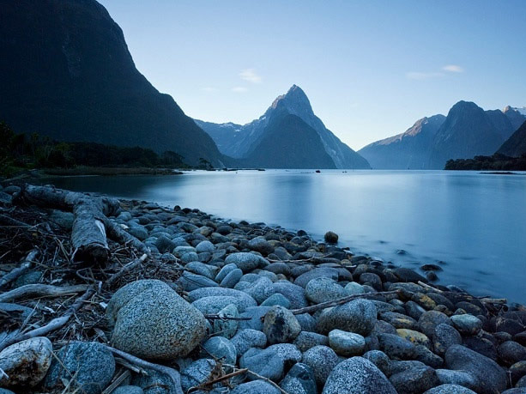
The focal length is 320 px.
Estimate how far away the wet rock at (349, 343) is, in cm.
323.8
